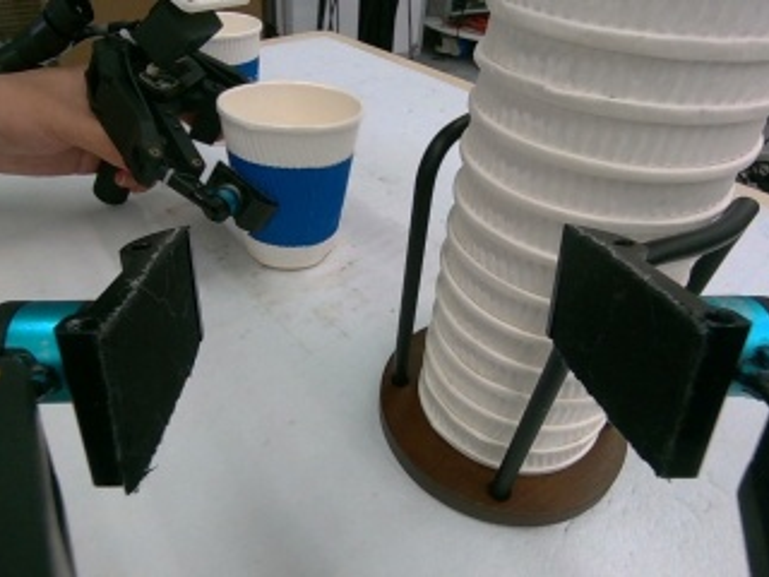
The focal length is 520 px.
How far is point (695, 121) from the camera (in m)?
0.114
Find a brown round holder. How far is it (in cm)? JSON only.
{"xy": [551, 498], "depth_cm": 19.6}
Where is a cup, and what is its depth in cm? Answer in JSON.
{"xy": [296, 138], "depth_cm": 26.0}
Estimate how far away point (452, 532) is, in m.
0.197
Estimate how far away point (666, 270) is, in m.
0.141
